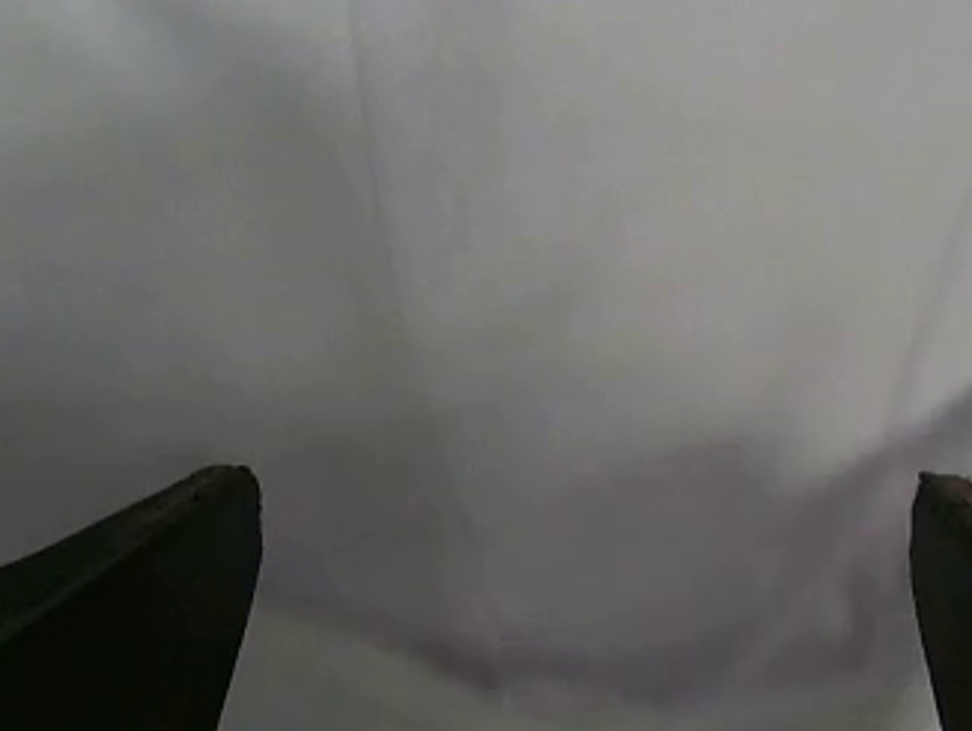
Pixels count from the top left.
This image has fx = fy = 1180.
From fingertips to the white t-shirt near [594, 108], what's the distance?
63 millimeters.
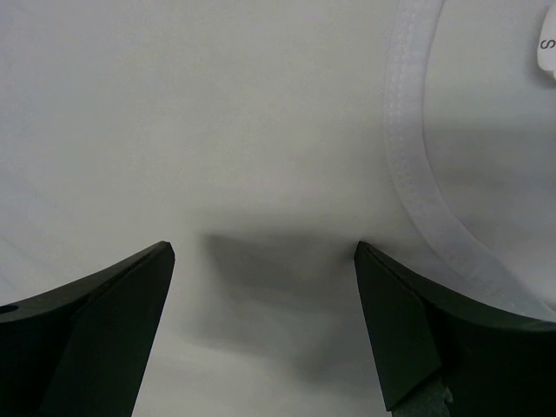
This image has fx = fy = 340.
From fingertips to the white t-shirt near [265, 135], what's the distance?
51 millimeters.
